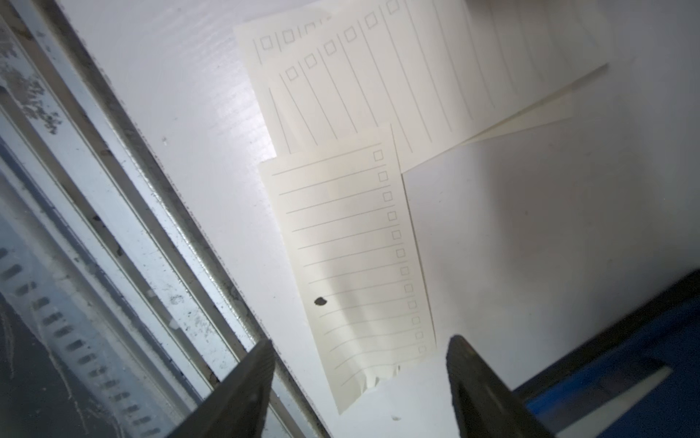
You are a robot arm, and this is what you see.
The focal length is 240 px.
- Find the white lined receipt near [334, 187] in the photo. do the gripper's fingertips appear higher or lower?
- Lower.
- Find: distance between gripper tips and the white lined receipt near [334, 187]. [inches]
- 2.9 in.
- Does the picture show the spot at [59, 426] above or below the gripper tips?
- Below.
